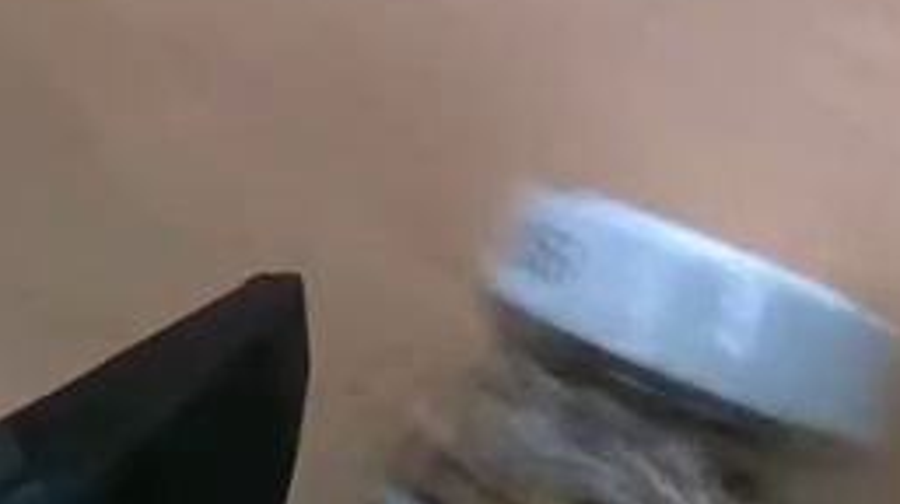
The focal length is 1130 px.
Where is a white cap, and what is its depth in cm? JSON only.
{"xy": [628, 281], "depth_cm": 10.7}
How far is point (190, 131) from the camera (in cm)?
17.5
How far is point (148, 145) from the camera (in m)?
0.177
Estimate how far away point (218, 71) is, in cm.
17.6
